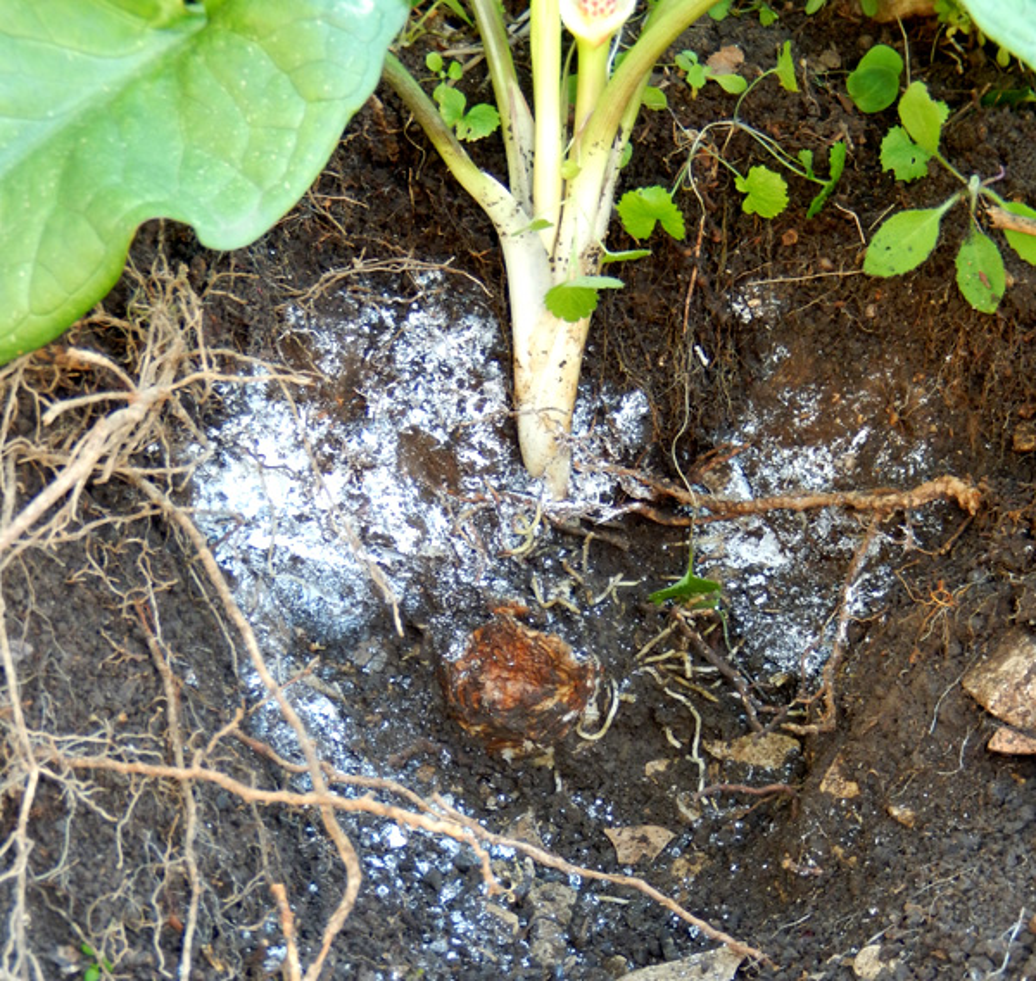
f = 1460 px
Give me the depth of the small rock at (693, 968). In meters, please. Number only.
0.382
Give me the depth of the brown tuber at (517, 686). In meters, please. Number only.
0.411
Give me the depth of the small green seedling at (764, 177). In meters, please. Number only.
0.414
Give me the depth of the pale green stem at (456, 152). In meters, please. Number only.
0.414
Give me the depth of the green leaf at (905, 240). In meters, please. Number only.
0.403
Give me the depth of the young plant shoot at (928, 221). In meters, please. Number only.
0.403
